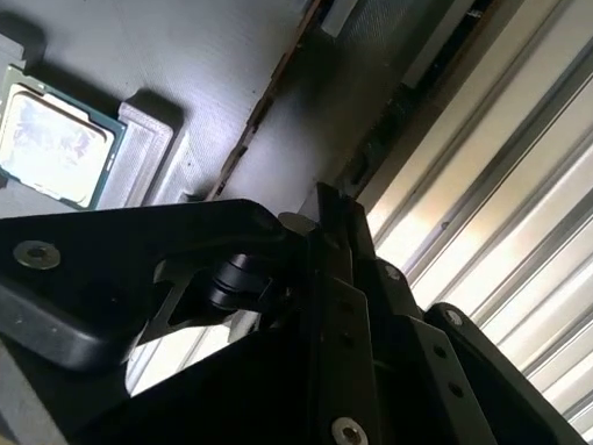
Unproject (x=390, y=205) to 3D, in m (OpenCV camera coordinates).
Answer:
(0.035, -0.007, 0.172)

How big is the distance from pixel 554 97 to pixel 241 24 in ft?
0.348

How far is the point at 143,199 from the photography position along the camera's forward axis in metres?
0.162

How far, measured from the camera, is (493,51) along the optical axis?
14.7 cm

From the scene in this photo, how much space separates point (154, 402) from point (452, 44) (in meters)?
0.118

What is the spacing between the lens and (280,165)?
0.159 metres

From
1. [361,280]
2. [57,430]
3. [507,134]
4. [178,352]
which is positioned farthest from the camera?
[178,352]

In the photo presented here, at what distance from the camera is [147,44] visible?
5.66 inches

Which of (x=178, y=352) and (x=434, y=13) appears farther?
(x=178, y=352)

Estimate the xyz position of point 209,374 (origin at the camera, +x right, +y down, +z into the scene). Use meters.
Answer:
(-0.014, 0.025, 0.075)

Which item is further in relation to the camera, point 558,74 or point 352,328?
point 558,74

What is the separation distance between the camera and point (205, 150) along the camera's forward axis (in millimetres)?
158

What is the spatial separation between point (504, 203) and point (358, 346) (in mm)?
118

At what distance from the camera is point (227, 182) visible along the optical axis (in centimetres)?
16.3

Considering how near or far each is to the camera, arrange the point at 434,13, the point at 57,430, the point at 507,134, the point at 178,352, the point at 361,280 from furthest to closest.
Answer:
the point at 178,352 → the point at 507,134 → the point at 434,13 → the point at 361,280 → the point at 57,430

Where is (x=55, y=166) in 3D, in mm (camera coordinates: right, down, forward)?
(-78, -18, 152)

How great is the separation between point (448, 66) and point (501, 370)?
8.6cm

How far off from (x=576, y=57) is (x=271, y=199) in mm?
112

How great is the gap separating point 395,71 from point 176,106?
0.235 ft

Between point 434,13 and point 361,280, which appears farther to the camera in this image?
point 434,13

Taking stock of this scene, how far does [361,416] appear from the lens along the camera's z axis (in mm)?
65

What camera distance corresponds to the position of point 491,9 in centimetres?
11.7

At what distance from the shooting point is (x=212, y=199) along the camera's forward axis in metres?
0.164
